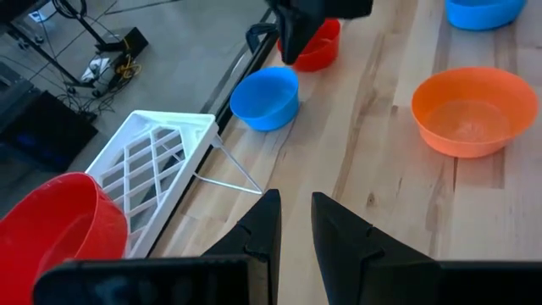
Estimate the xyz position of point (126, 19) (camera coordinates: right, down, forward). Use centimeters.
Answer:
(-200.7, -185.0, 371.4)

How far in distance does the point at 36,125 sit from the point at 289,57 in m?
2.448

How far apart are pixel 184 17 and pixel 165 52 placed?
695 mm

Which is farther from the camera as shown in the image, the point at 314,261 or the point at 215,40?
the point at 215,40

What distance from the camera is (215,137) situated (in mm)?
275

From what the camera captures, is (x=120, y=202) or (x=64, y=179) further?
(x=120, y=202)

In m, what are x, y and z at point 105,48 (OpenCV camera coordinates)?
(-1.929, -1.223, 3.119)

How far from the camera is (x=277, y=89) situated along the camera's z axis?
1.643 ft

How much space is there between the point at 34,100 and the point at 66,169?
57.6 centimetres

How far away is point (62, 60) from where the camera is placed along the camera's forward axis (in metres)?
3.483

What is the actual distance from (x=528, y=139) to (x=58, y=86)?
387.8 cm

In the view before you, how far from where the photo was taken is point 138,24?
3570 mm

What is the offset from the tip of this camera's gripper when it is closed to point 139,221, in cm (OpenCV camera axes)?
(-13.1, 4.1, 13.7)

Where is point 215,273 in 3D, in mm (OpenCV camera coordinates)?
(-8, 15, 36)

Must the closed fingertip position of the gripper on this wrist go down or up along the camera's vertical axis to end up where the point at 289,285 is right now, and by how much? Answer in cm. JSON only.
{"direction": "down", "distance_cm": 12.8}

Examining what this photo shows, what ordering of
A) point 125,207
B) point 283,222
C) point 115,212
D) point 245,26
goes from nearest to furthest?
1. point 115,212
2. point 125,207
3. point 283,222
4. point 245,26

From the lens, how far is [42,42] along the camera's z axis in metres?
3.663

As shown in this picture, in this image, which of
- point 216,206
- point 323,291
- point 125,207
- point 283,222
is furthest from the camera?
point 216,206

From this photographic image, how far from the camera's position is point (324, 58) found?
19.08 inches

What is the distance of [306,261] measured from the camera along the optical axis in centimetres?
31.6

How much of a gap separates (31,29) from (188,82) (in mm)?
2903

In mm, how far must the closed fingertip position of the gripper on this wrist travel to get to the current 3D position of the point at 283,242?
246

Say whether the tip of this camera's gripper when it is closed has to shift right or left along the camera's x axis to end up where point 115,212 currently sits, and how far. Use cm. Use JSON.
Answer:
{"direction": "left", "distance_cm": 13.6}

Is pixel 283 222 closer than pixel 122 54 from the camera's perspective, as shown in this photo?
Yes

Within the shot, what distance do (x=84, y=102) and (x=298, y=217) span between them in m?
3.195

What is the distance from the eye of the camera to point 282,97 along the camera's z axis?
1.615 feet

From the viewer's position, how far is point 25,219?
0.228 metres
